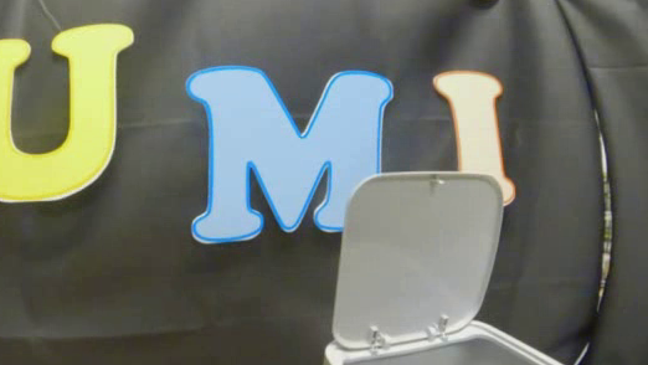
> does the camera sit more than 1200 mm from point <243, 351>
nope
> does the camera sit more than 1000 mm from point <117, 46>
nope
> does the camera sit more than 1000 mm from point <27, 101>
nope
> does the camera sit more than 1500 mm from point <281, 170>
nope
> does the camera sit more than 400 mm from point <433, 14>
yep
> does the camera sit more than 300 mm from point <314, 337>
yep
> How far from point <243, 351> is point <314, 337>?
That's roughly 136 mm.
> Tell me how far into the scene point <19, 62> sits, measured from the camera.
The depth is 522 mm.
